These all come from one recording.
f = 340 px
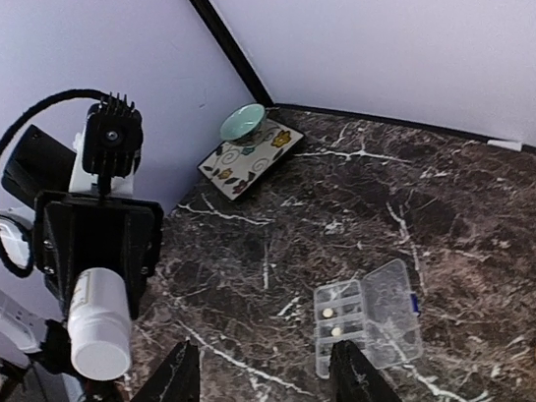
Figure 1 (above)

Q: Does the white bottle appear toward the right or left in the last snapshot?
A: Left
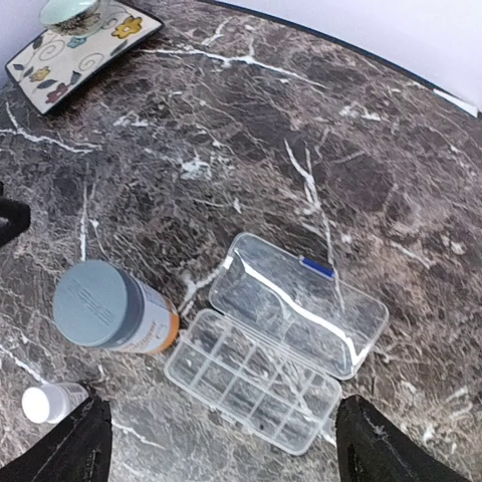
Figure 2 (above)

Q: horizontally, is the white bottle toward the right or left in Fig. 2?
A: Left
